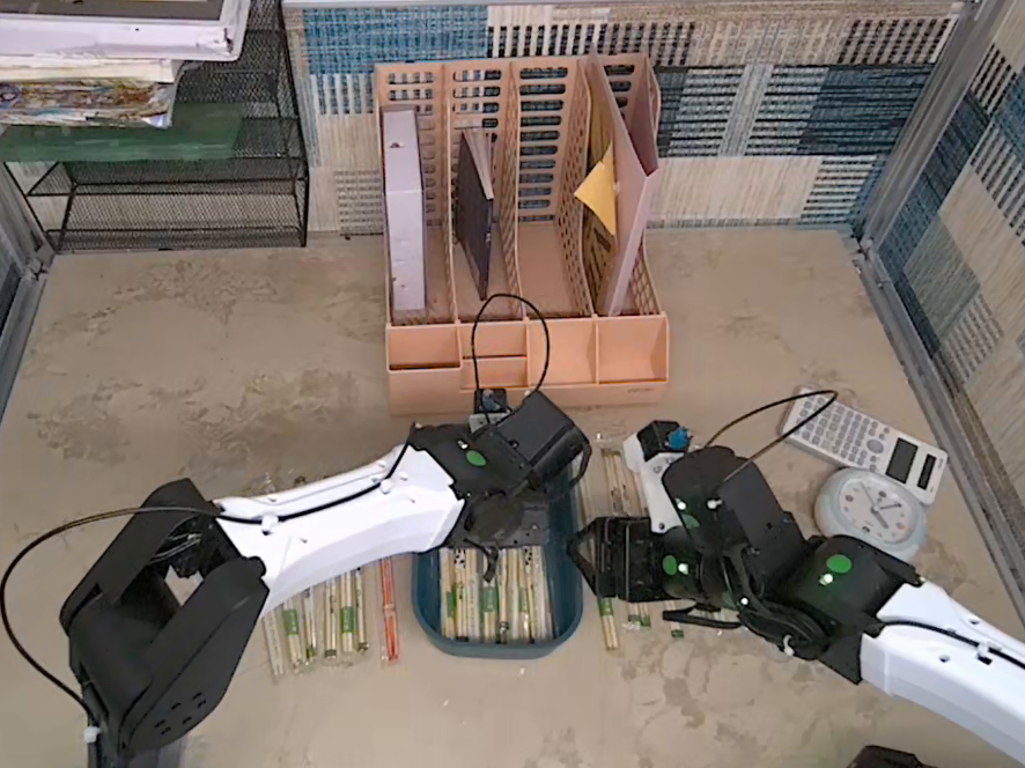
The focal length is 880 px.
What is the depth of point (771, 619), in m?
0.584
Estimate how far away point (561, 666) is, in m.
0.873
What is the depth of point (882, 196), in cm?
121.5
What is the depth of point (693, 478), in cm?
63.6
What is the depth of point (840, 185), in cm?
122.6
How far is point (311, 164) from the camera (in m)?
1.172
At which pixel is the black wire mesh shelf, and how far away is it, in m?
(258, 199), 1.221 m
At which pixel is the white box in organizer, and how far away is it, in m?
(402, 131), 1.076 m
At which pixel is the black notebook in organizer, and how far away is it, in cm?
(476, 227), 108.5 cm
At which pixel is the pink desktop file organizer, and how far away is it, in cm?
(515, 258), 119.1 cm
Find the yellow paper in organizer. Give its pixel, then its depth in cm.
(597, 191), 91.3 cm
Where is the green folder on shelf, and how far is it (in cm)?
(184, 140), 96.4 cm
